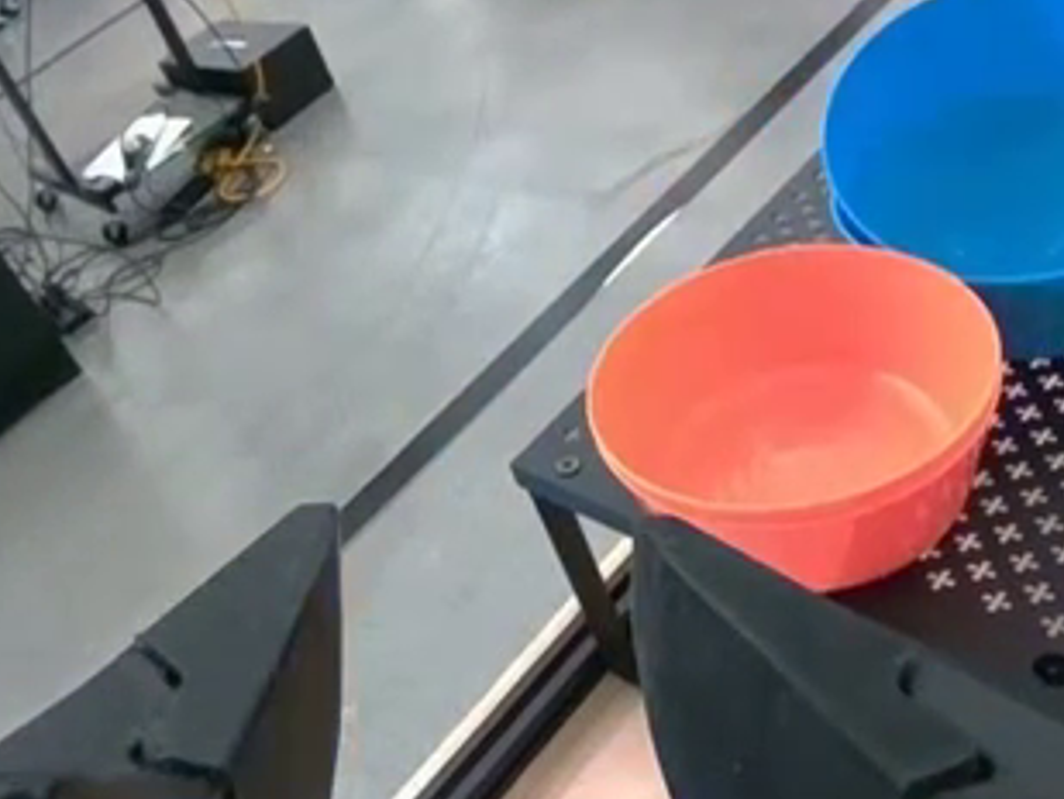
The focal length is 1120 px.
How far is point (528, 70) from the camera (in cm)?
306.7
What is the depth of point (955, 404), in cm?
32.9
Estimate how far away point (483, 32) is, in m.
3.381
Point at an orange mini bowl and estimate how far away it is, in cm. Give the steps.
Location: (793, 384)
Endpoints: (639, 313), (970, 475)
Span in pixels = √((970 − 639)² + (475 − 313)²) = 369 px
Actual span ≈ 11.4 cm
Distance from the camera = focal length × actual span / span in pixels = 1120 × 11.4 / 369 = 34.6 cm
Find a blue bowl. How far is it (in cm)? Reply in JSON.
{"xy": [1031, 129], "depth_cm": 40.6}
